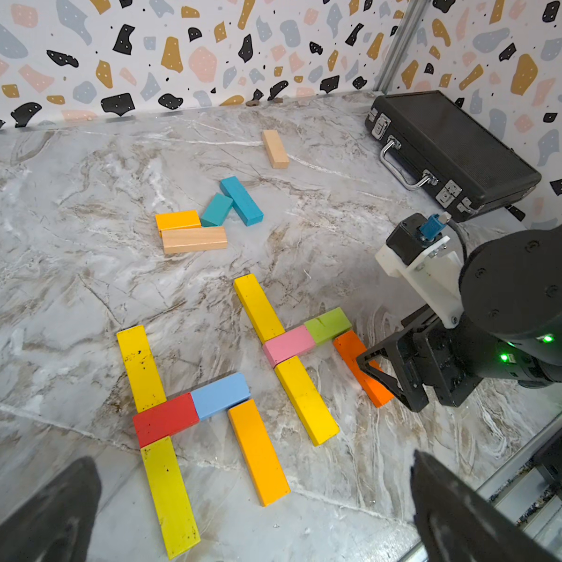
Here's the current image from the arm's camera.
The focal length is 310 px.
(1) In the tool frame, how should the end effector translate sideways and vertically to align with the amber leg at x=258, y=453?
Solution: right: 0.5 centimetres, then down: 18.8 centimetres
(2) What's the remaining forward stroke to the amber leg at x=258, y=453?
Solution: 15.1 centimetres
